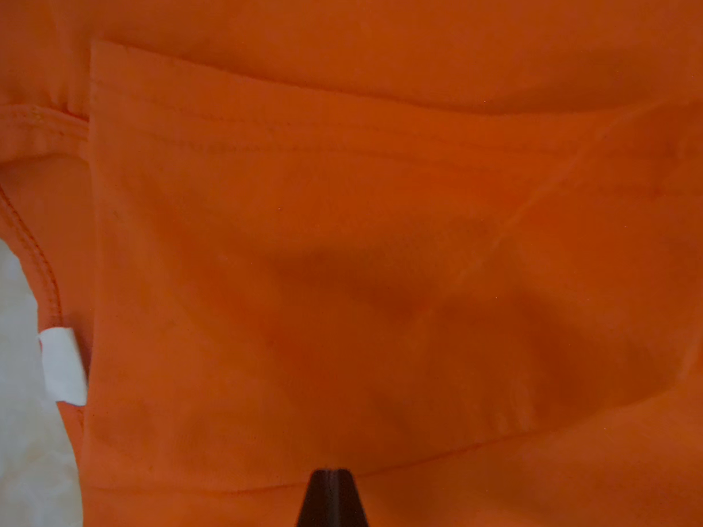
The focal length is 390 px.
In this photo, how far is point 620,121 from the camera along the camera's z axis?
3.49 inches

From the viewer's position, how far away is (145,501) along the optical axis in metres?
0.127

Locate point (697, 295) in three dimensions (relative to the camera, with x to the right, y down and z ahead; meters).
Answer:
(0.073, 0.006, 0.085)

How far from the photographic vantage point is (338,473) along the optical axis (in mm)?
89

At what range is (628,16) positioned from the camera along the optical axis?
8.6cm

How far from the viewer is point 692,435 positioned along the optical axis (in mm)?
91

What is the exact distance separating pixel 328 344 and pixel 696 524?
9.6 centimetres

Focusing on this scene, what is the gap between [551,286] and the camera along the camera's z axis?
9.3 centimetres

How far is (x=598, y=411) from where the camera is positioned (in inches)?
3.71

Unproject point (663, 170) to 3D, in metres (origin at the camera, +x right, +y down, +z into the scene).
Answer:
(0.068, -0.019, 0.088)

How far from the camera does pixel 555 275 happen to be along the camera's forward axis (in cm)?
9.3

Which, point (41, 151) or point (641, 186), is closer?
point (641, 186)

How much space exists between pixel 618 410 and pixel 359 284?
68mm

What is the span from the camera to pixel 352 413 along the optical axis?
10.8 centimetres

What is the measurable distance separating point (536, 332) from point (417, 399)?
0.112 feet

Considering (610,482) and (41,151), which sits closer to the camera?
(610,482)

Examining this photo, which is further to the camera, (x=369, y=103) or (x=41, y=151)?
(x=41, y=151)

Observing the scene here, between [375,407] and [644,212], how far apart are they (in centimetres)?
7.7

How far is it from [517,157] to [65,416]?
168 millimetres

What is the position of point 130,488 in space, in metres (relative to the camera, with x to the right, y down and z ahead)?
(-0.076, 0.072, 0.126)

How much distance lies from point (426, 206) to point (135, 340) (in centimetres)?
9.8
